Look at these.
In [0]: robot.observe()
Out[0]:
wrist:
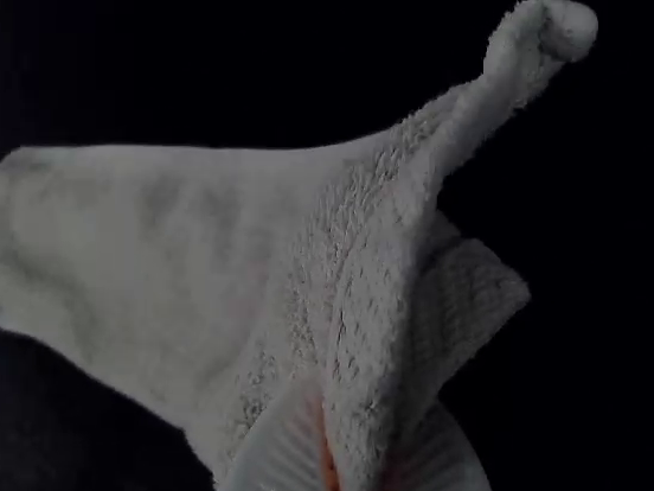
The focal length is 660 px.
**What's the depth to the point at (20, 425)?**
13.5 inches

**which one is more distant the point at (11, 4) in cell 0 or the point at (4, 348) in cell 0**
the point at (11, 4) in cell 0

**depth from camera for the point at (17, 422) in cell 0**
13.6 inches

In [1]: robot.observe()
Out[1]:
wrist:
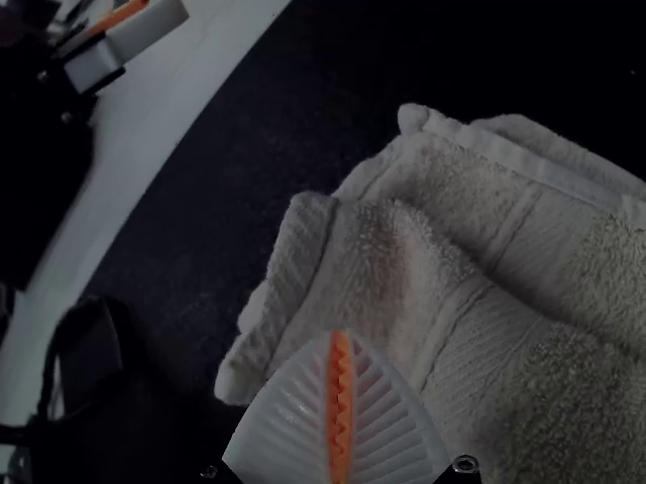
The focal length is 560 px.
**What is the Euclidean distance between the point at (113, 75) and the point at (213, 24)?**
17.1 inches

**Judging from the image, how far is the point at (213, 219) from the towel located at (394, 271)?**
8.5 inches

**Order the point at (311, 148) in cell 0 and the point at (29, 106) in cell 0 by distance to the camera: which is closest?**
the point at (311, 148) in cell 0

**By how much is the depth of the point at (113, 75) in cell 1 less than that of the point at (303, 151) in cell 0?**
3.0 inches

